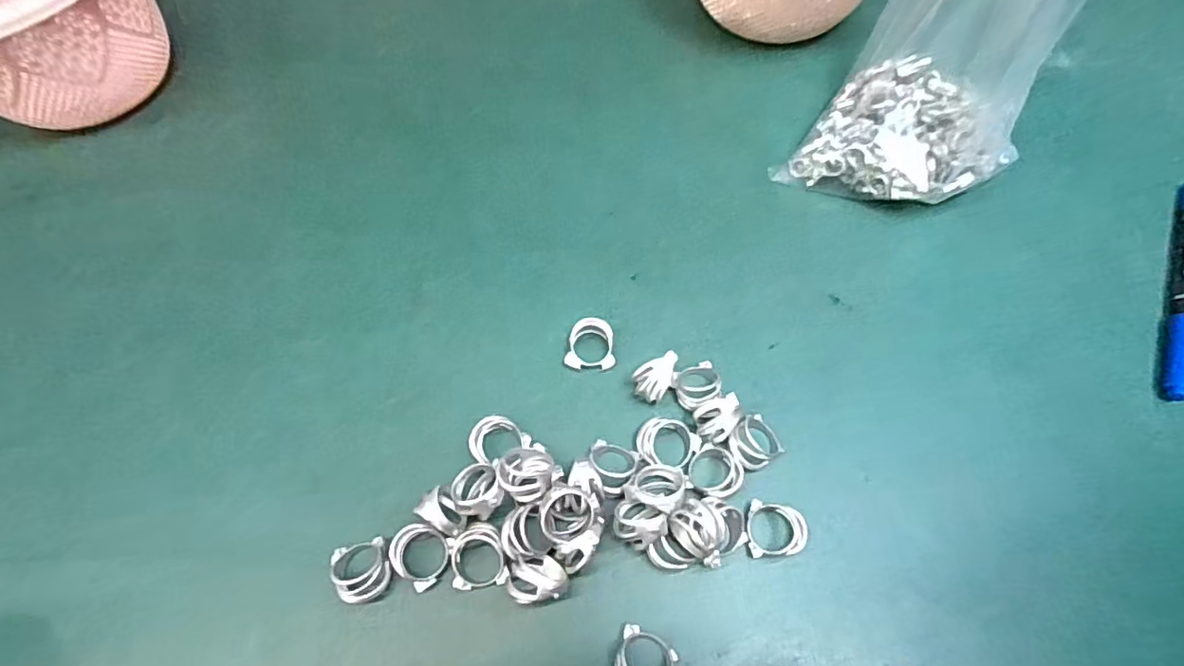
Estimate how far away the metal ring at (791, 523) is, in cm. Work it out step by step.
Endpoints: (744, 528), (808, 528)
Actual span ≈ 2.7 cm
Span in pixels = 808 - 744 = 64 px
Focal length ≈ 580 px
Depth = focal length * actual span / span in pixels = 580 * 2.7 / 64 = 24.5 cm
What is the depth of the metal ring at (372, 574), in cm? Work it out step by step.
Endpoints: (361, 542), (361, 603)
Actual span ≈ 2.6 cm
Span in pixels = 603 - 542 = 61 px
Depth = focal length * actual span / span in pixels = 580 * 2.6 / 61 = 24.7 cm
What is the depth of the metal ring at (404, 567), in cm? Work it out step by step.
Endpoints: (395, 534), (440, 577)
Actual span ≈ 2.6 cm
Span in pixels = sqrt((440 - 395)^2 + (577 - 534)^2) = 62 px
Depth = focal length * actual span / span in pixels = 580 * 2.6 / 62 = 24.3 cm
